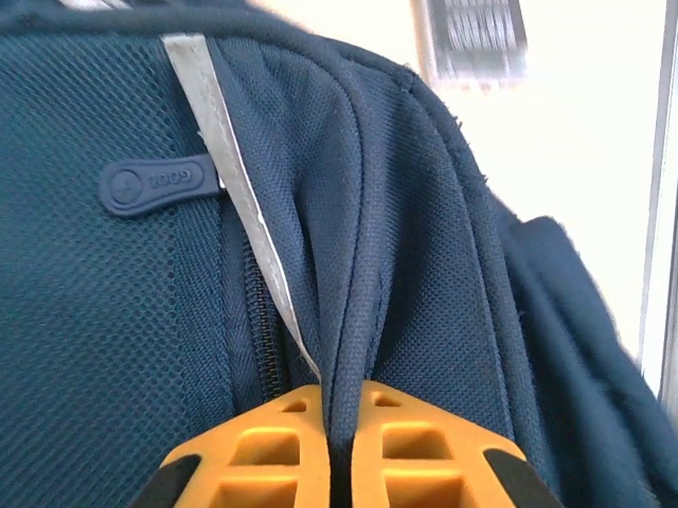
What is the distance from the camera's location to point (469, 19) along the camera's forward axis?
0.738 ft

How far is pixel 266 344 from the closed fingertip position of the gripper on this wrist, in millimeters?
26

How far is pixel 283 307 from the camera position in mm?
98

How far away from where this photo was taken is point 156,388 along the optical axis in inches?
3.93

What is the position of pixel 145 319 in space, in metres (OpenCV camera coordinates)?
(-0.047, 0.016, 0.102)

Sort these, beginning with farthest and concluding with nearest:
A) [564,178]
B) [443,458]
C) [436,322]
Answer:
[564,178], [436,322], [443,458]

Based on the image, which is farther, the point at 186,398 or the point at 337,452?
the point at 186,398

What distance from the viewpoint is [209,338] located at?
4.07 inches

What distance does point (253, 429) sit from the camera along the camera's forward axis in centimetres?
7.1

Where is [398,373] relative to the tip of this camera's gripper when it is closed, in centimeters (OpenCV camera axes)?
(1.2, -0.8, 0.0)

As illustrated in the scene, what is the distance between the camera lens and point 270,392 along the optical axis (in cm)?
10.4

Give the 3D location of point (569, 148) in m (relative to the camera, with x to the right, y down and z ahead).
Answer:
(0.121, -0.054, 0.213)

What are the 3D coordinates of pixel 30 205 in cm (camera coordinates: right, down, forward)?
(-7.7, -1.2, 10.4)

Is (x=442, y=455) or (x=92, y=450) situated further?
(x=92, y=450)

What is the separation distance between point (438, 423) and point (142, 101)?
0.104m

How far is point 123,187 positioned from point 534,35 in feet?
0.751

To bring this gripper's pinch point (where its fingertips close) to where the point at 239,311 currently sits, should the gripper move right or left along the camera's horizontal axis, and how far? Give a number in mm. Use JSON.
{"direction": "left", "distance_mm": 26}

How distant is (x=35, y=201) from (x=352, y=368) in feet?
0.299

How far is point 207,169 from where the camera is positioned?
0.105 metres

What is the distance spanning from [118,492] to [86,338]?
0.037 meters

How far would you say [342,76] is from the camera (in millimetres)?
101

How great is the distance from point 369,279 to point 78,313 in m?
0.074

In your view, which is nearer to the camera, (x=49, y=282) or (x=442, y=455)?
(x=442, y=455)

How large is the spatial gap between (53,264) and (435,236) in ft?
0.305

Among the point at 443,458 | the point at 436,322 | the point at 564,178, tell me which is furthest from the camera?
the point at 564,178

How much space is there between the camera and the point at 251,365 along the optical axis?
0.342 ft

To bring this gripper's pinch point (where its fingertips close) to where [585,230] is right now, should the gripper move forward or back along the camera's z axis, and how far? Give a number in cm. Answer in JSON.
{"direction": "forward", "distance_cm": 11.0}
